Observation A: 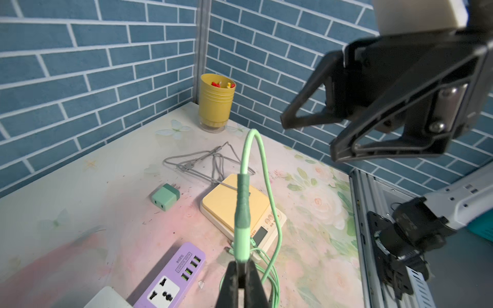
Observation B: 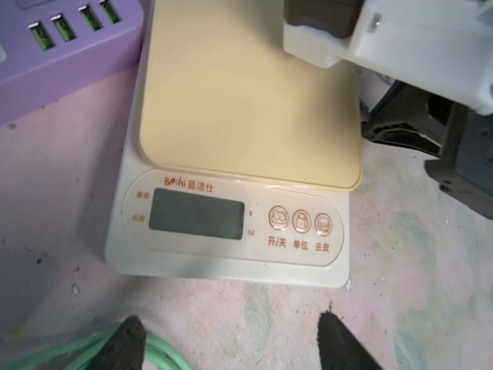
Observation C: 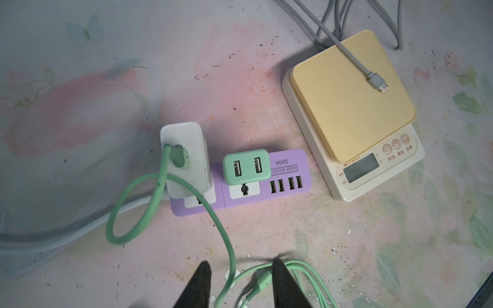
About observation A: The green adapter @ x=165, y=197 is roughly 0.050 m across.
